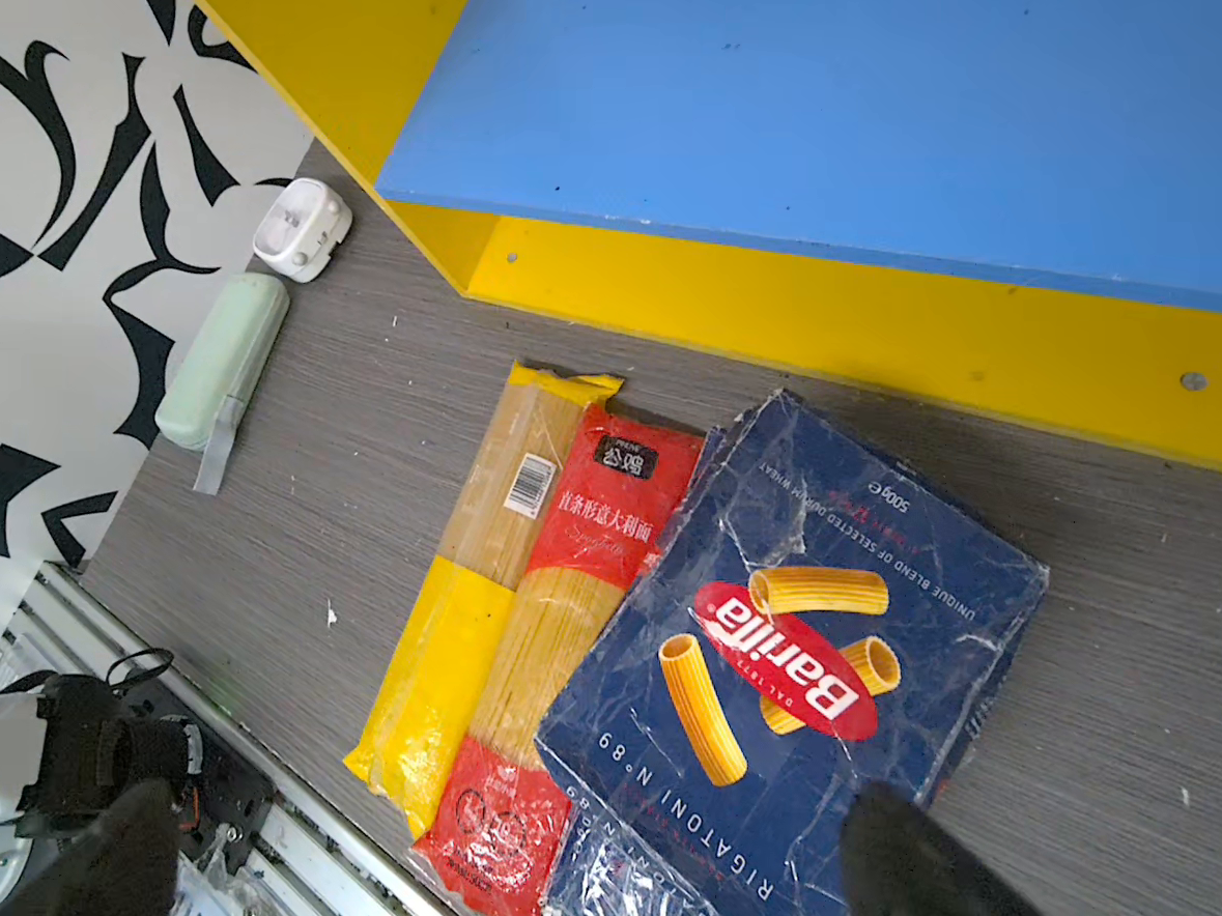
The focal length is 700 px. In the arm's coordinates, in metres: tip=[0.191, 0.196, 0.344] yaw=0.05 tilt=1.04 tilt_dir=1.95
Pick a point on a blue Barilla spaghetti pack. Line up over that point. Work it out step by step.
Blue Barilla spaghetti pack: pixel (798, 664)
Where the gripper would land: (799, 807)
Offset right in the picture ≈ 0.011 m
Offset up in the picture ≈ 0.053 m
Picture right, in the arm's axes = (cos(yaw), sin(yaw)) = (cos(0.05), sin(0.05)) = (0.999, 0.050)
Picture up, in the arm's axes = (-sin(yaw), cos(yaw)) = (-0.050, 0.999)
Move = offset right × picture right + offset up × picture up = 0.011 × (0.999, 0.050) + 0.053 × (-0.050, 0.999) = (0.008, 0.053) m
Goal = tip + move = (0.191, 0.196) + (0.008, 0.053) = (0.199, 0.249) m
Length of the move = √(0.008² + 0.053²) = 0.054 m
Lined up to begin with (within 0.02 m)? 0.054 ≥ 0.02, so no
